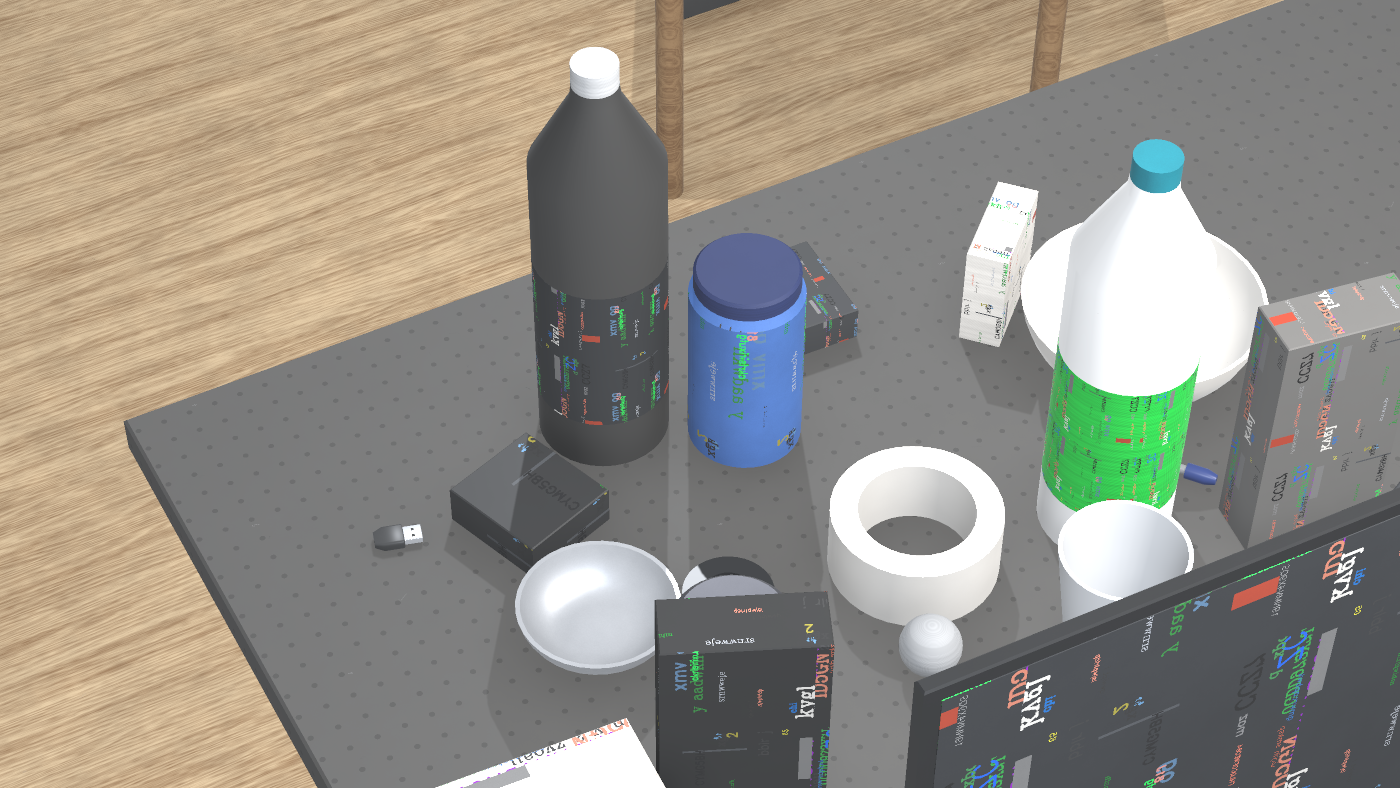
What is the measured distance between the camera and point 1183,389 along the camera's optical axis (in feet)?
5.933

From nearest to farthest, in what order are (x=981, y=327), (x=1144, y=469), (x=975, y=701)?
1. (x=975, y=701)
2. (x=1144, y=469)
3. (x=981, y=327)

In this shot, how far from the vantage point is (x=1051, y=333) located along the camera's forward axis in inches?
79.73

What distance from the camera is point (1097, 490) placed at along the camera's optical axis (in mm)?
1860

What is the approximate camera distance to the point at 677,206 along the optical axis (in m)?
3.074

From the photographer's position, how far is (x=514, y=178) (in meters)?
3.103

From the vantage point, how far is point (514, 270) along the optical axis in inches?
118.33

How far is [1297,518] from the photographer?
1.904 m

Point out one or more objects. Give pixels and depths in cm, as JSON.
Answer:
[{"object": "box", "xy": [1315, 409], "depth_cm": 182.8}]

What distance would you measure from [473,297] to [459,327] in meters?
0.031

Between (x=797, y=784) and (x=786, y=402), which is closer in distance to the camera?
(x=797, y=784)

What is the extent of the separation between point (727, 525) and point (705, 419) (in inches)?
2.81

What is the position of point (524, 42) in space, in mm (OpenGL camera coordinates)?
(-195, 390, -3260)

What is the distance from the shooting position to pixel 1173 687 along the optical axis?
1292mm

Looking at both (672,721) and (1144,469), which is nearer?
(672,721)

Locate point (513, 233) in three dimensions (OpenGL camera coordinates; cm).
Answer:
(-19.3, 16.6, -304.4)

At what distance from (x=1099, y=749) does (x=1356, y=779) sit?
201 mm

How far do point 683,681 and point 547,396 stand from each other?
0.354 metres
